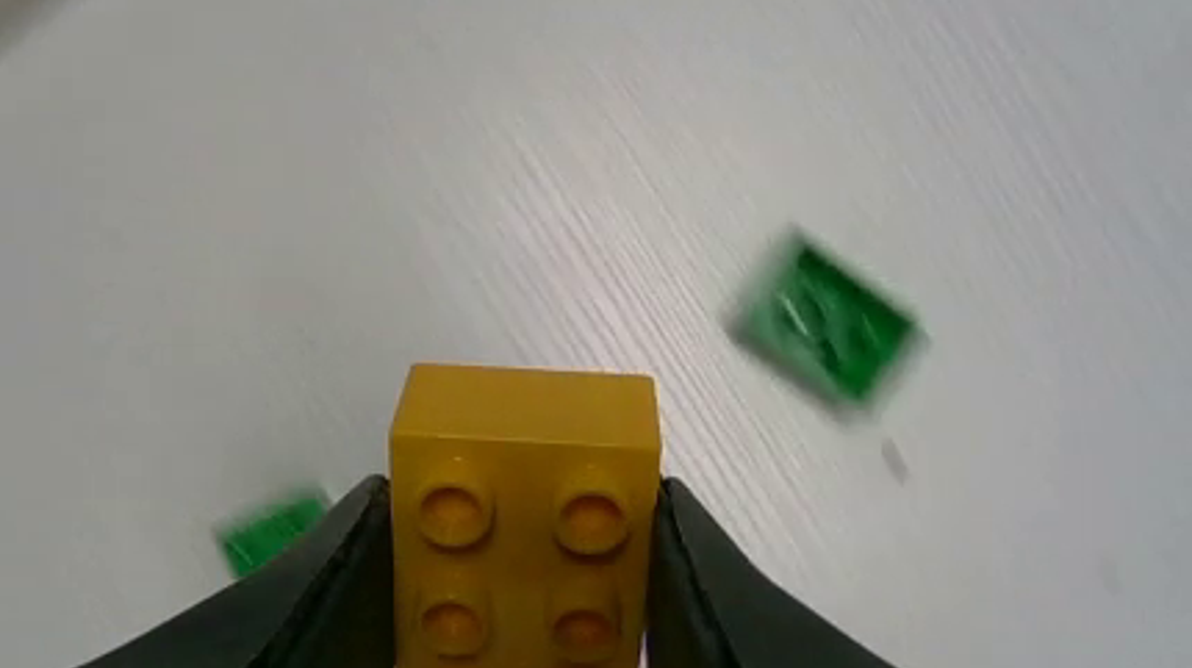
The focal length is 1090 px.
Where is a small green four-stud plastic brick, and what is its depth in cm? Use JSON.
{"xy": [267, 525], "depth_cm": 33.6}
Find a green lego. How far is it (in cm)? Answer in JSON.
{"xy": [813, 322], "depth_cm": 33.8}
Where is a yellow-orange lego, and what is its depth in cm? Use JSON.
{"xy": [525, 469], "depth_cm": 12.5}
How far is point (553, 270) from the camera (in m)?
0.344
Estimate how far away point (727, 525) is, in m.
0.336
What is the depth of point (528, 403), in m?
0.132
